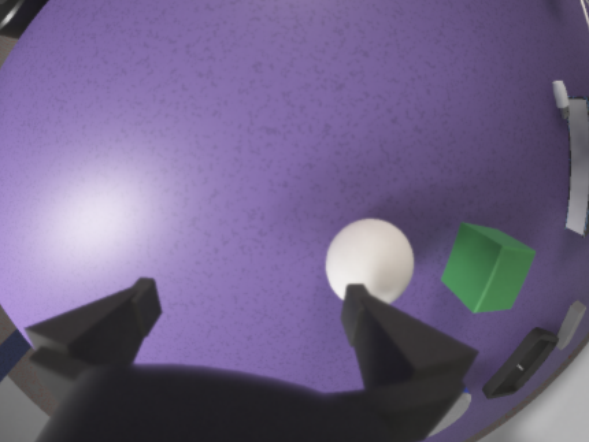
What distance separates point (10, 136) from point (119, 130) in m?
0.114

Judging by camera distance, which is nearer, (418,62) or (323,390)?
(418,62)

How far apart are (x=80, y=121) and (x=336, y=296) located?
0.177 m

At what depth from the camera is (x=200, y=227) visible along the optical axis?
0.119 metres

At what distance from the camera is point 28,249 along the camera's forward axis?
4.49 inches

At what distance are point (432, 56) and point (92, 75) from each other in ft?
0.592

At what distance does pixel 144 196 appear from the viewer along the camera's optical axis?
0.112m

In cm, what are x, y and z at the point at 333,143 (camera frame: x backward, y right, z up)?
(-11.1, 1.8, 3.6)

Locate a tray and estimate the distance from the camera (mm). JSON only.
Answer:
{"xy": [515, 359], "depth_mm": 178}

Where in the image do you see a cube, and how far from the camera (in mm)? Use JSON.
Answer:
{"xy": [486, 268], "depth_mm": 101}

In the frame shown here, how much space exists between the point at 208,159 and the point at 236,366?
0.136 meters

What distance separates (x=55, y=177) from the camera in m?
0.102

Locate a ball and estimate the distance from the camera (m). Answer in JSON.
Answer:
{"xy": [370, 259], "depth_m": 0.090}

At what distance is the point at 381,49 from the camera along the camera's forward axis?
0.320 ft

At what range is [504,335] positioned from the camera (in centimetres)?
17.1

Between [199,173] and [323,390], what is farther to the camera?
[323,390]

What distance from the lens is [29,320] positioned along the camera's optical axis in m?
0.136

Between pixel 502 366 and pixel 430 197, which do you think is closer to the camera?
pixel 430 197

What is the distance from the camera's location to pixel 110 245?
0.118m

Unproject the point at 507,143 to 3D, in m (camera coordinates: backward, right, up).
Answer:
(-0.115, 0.136, 0.049)
